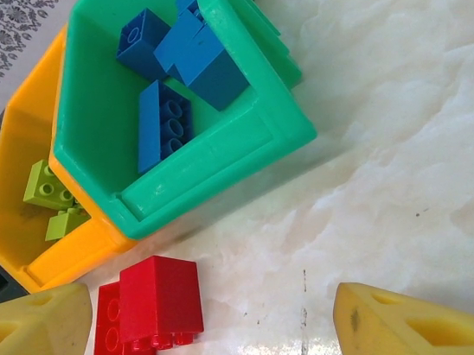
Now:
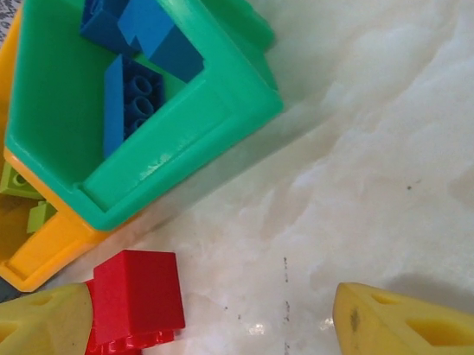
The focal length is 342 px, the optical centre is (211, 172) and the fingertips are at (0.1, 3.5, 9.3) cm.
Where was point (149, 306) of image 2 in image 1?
[174, 308]
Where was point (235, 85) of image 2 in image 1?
[278, 115]
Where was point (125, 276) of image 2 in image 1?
[155, 279]
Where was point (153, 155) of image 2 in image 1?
[194, 170]
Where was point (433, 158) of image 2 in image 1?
[439, 192]
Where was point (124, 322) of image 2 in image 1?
[150, 322]
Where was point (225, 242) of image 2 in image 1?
[247, 254]
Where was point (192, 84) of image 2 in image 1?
[237, 110]
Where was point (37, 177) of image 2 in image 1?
[78, 185]
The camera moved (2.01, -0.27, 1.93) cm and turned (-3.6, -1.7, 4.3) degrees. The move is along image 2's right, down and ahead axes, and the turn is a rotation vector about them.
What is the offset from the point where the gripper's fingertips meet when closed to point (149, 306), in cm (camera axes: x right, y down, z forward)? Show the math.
Same point in image 1: (174, 308)
Lens distortion: small
Corrected for the turn = (174, 308) rotated by (3.6, 1.7, -4.3) degrees = (194, 285)
Parallax in x = 194 − 149 = 45 px
Pixels from centre = 194 − 211 = -17 px
Depth = (focal length × move right − pixels from centre × move ahead) ÷ parallax = (342 × 2.01 − (-17) × 1.93) ÷ 45 = (687.42 − (-32.81)) ÷ 45 = 720.23 ÷ 45 = 16.0 cm
Right of the camera = (x − centre x) × depth ÷ focal length = (149 − 211) × 16.0 ÷ 342 = -2.9 cm
Down from the camera = (y − centre y) × depth ÷ focal length = (306 − 172) × 16.0 ÷ 342 = 6.3 cm
Offset = (right, down, depth) − fingertips = (-2.9, 6.3, 16.0) − (0.1, 3.5, 9.3) = (-3.0, 2.8, 6.7) cm
Is that point where the fingertips would close? no
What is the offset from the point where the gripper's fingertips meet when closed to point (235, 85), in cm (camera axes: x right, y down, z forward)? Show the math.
Same point in image 1: (278, 115)
Lens distortion: small
Corrected for the turn = (278, 115) rotated by (3.6, 1.7, -4.3) degrees = (284, 87)
Parallax in x = 284 − 235 = 49 px
Pixels from centre = 284 − 211 = 73 px
Depth = (focal length × move right − pixels from centre × move ahead) ÷ parallax = (342 × 2.01 − 73 × 1.93) ÷ 49 = (687.42 − 140.89) ÷ 49 = 546.53 ÷ 49 = 11.2 cm
Right of the camera = (x − centre x) × depth ÷ focal length = (235 − 211) × 11.2 ÷ 342 = 0.8 cm
Down from the camera = (y − centre y) × depth ÷ focal length = (85 − 172) × 11.2 ÷ 342 = -2.8 cm
Offset = (right, down, depth) − fingertips = (0.8, -2.8, 11.2) − (0.1, 3.5, 9.3) = (0.7, -6.3, 1.9) cm
Is that point where the fingertips would close? no
